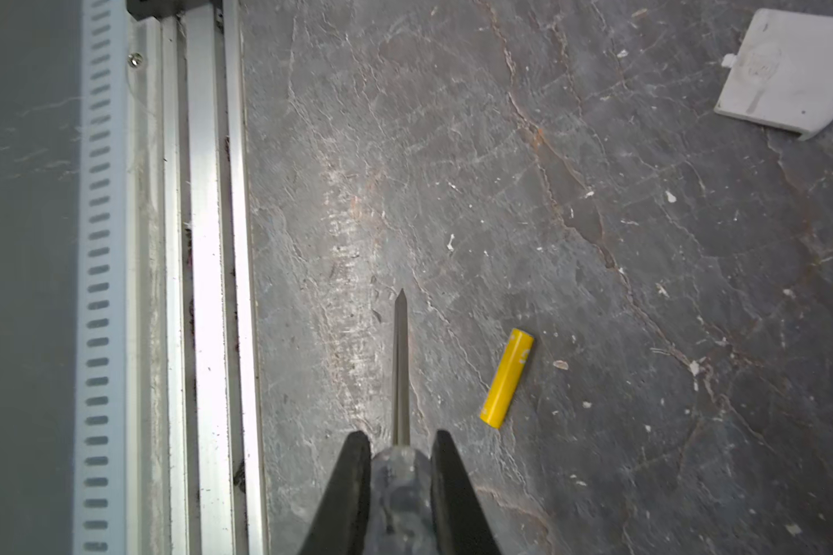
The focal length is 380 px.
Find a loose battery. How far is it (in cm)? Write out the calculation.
Pixel: (507, 378)
Edges: (489, 425), (525, 332)
Size in pixels = √((525 − 489)² + (425 − 332)²) = 100 px
Actual size ≈ 4.5 cm
Depth = focal length × actual size / size in pixels = 380 × 4.5 / 100 = 17.1 cm
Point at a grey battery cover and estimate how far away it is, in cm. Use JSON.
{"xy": [793, 73], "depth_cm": 16.5}
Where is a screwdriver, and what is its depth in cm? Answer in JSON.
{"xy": [400, 366], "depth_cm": 19.2}
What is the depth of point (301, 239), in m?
0.218
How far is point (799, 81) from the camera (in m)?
0.164
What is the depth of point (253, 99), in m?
0.238
